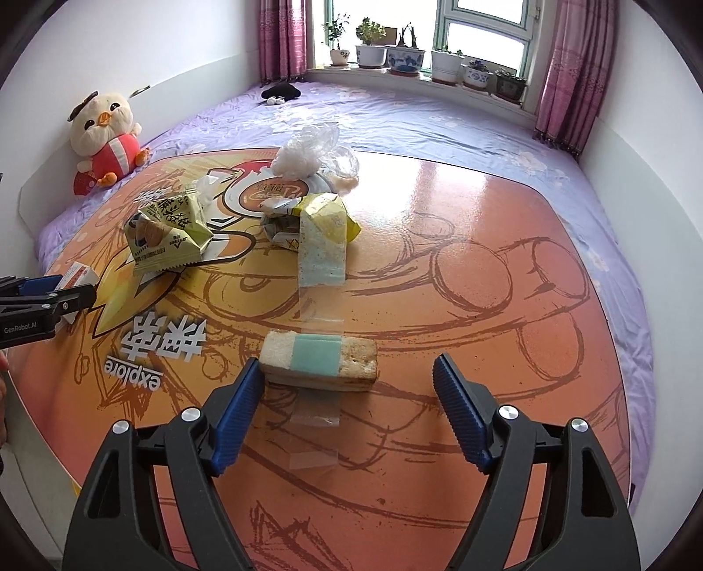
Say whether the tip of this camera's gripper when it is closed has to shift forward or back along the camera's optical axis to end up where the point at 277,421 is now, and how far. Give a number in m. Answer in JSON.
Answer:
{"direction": "back", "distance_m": 0.022}

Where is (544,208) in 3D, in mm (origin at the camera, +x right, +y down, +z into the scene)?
(210, -88, 230)

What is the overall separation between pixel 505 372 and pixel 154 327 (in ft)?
0.669

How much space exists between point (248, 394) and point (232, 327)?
5.8 cm

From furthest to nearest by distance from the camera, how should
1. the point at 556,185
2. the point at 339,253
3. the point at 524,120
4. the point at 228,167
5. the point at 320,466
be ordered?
the point at 524,120, the point at 556,185, the point at 228,167, the point at 339,253, the point at 320,466

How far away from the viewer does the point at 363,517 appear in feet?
0.265

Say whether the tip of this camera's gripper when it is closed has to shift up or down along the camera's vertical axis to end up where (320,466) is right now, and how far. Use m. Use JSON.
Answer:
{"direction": "down", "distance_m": 0.038}

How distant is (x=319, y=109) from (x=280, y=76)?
0.696 metres

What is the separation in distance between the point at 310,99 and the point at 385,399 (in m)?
1.592

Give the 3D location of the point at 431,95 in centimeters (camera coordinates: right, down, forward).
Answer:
(47.3, -114.6, 125.2)

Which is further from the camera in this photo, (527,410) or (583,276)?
(583,276)

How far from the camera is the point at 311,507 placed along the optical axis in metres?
0.083

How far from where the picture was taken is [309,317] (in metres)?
0.139

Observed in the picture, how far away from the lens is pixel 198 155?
0.995 ft

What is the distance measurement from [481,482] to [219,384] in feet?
0.433

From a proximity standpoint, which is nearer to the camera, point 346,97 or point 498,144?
point 498,144

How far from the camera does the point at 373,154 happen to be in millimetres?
278

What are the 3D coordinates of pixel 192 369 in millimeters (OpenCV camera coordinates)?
(-83, 42, 119)

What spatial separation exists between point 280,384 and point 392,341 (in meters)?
0.059

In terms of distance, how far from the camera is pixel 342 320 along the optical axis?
0.141 m

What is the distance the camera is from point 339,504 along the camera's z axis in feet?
0.277

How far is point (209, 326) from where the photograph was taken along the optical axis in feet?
0.447

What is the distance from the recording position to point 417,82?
48.03 inches

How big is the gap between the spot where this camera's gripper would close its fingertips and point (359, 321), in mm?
23

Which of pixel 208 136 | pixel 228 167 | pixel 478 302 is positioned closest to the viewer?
pixel 478 302

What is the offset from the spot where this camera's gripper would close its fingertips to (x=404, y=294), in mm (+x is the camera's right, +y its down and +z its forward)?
(29, -33, 23)

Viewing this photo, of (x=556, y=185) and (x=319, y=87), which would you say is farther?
(x=319, y=87)
